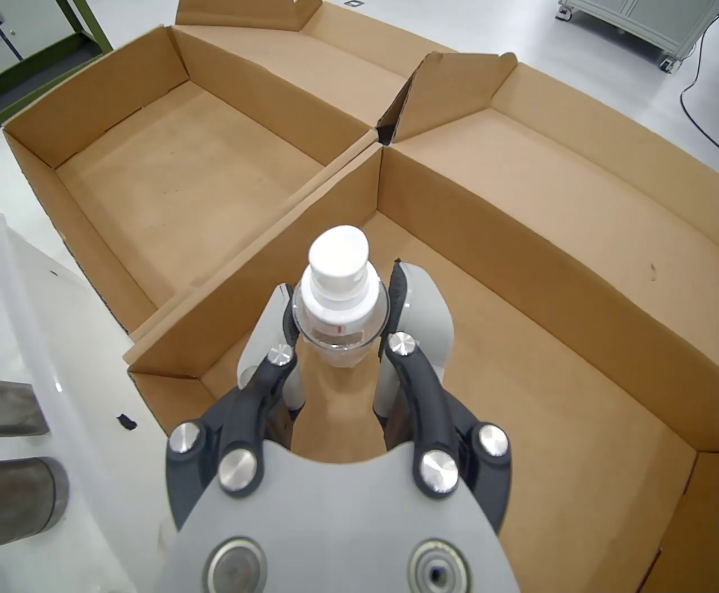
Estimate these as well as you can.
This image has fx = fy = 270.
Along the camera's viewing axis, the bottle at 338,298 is 8 cm out.
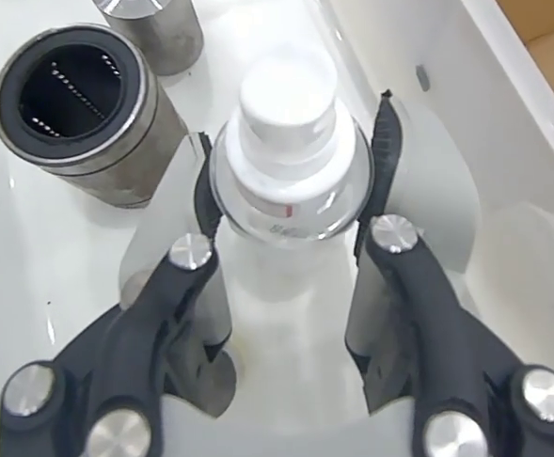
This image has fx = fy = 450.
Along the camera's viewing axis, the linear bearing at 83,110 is 17 cm out.
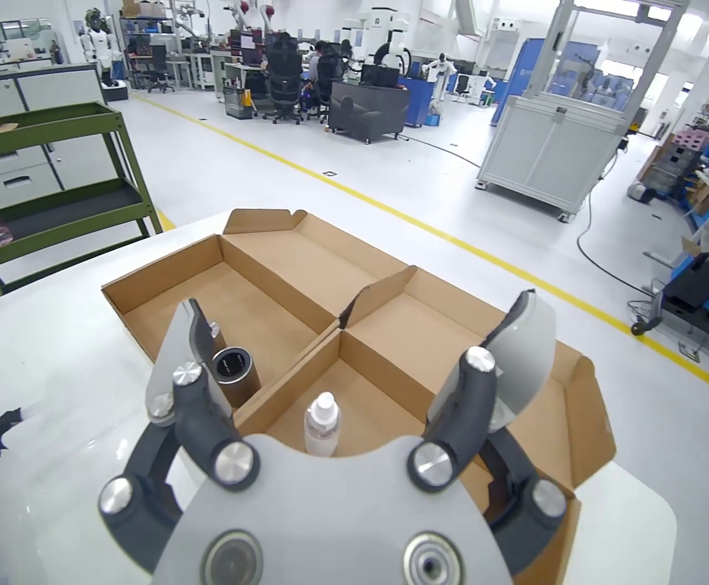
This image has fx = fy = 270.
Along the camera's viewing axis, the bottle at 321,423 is 25 cm out.
